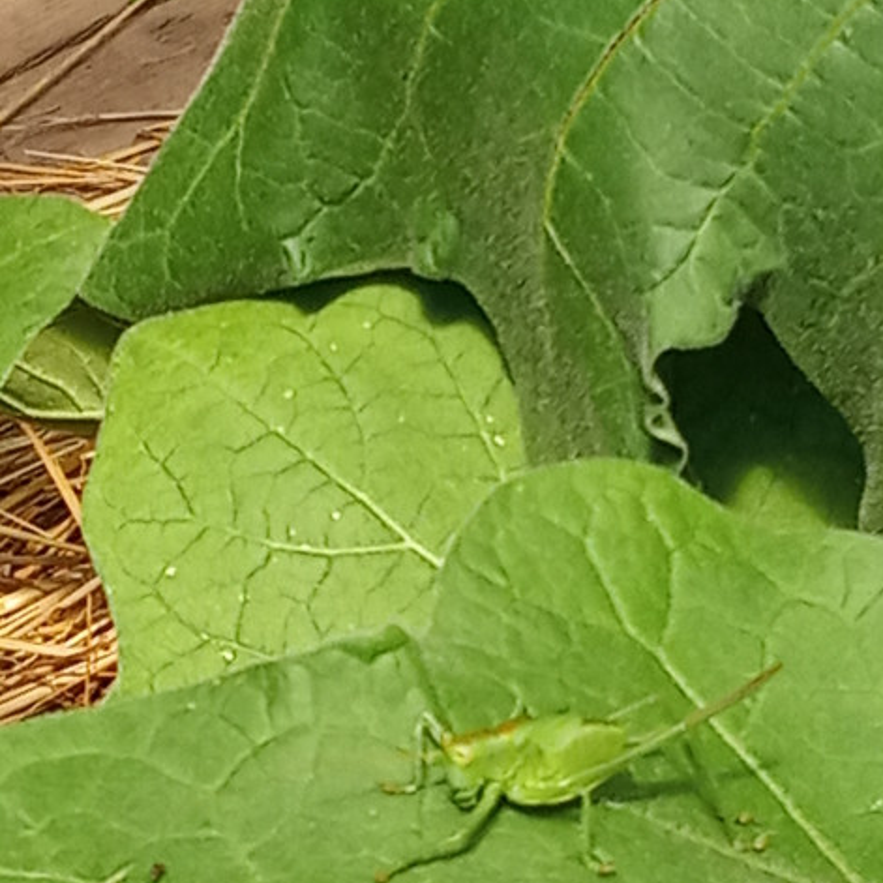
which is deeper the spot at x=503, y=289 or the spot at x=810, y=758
spot at x=503, y=289
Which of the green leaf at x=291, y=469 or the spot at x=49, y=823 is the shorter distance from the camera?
spot at x=49, y=823
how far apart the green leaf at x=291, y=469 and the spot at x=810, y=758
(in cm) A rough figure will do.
10
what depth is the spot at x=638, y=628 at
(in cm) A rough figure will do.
25
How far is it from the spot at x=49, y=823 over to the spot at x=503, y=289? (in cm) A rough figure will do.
9
